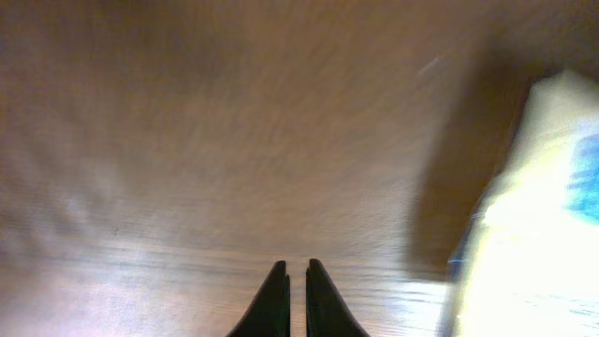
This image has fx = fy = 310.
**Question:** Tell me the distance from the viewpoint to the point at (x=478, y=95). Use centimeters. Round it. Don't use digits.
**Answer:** thirteen centimetres

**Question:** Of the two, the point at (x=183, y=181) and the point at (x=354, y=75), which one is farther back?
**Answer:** the point at (x=183, y=181)

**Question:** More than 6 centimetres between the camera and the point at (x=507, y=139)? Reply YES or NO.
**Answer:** YES

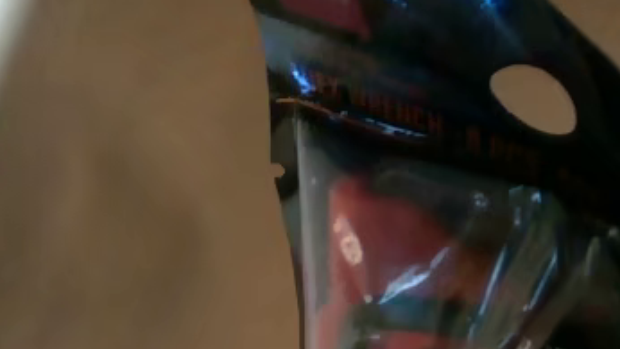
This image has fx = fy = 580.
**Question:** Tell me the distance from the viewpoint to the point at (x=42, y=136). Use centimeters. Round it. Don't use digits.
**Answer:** thirty-five centimetres

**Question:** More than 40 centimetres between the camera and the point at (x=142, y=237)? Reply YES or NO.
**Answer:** NO

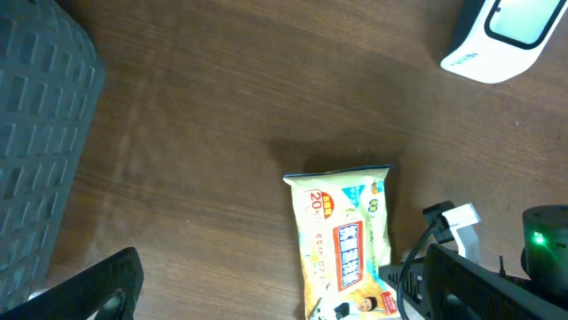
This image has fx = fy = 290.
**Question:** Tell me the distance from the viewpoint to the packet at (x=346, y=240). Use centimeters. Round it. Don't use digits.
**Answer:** thirty-five centimetres

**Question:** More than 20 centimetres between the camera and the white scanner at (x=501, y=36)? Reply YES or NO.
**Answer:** YES

